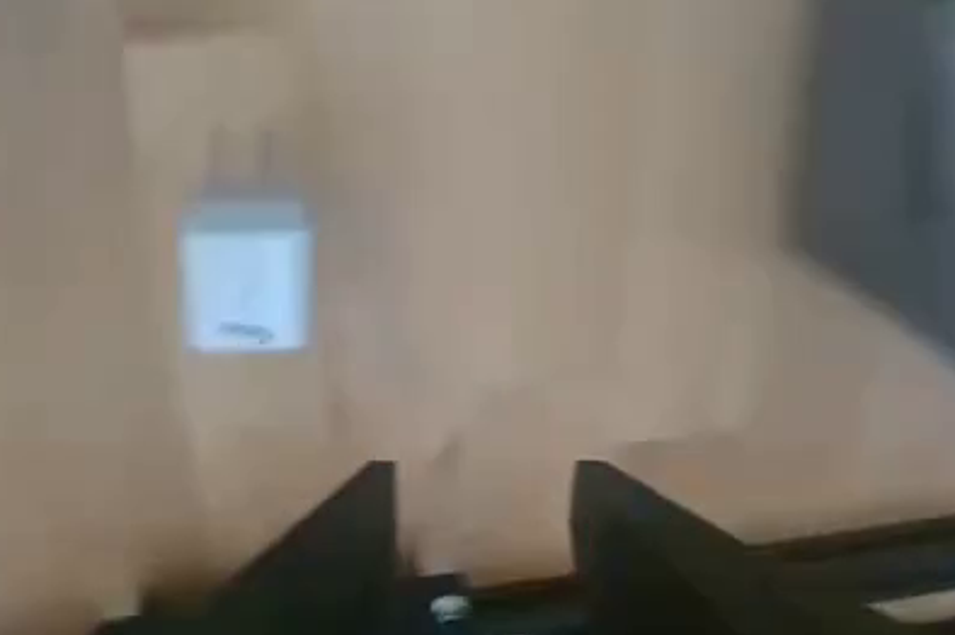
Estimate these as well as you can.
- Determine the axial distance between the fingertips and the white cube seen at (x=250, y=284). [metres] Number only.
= 0.111
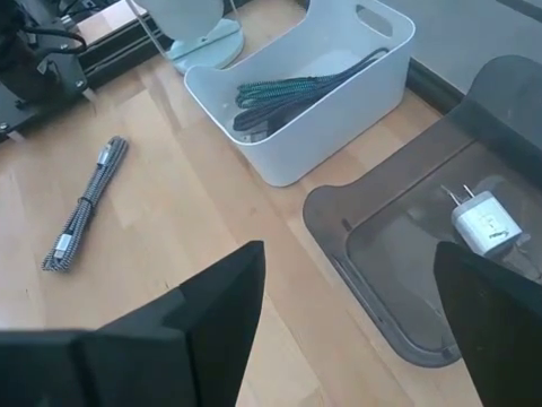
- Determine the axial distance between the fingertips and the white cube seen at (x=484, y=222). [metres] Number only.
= 0.153
